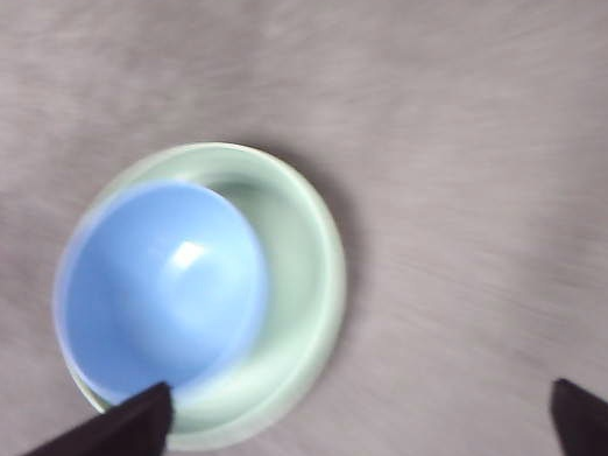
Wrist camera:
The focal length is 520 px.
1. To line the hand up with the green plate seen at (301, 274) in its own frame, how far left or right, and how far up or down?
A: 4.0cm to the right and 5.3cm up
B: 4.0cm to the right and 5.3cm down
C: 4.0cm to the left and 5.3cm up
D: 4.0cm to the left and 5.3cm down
D: 4.0cm to the left and 5.3cm down
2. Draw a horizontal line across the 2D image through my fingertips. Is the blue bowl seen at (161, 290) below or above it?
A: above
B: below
A: above
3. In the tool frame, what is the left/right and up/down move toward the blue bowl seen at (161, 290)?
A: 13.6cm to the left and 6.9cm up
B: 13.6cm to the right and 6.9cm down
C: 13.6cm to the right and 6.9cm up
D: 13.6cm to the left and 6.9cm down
D: 13.6cm to the left and 6.9cm down
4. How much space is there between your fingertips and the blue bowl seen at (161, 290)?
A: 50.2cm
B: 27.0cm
B: 27.0cm
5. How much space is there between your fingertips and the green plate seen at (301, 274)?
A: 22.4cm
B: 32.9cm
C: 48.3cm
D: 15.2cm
A: 22.4cm
